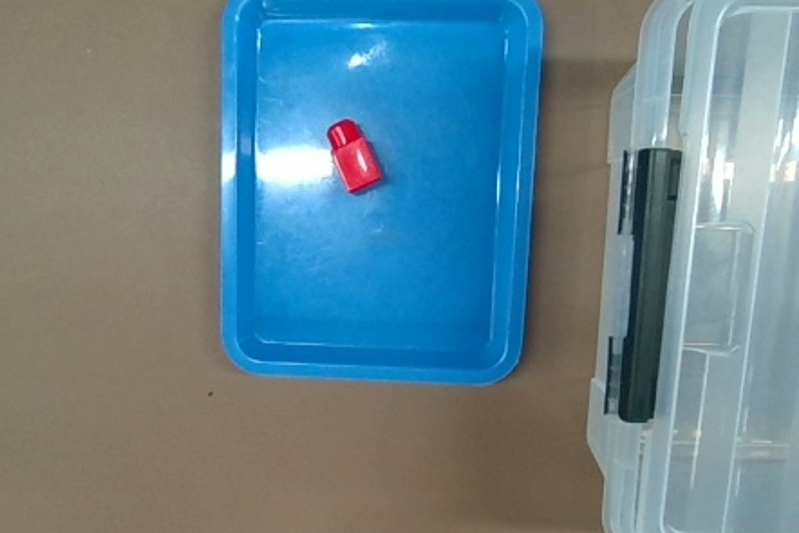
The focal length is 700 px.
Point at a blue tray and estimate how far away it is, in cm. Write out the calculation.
Location: (378, 364)
Edges: (221, 179), (532, 184)
Size in the image = √((532 - 221)² + (184 - 179)²) = 311 px
Actual size ≈ 26.3 cm
Depth = focal length · actual size / size in the image = 700 · 26.3 / 311 = 59.2 cm
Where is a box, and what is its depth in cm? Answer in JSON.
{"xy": [722, 517], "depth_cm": 49.6}
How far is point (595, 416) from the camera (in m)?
0.620
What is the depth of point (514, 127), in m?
0.588
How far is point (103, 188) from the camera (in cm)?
63.0
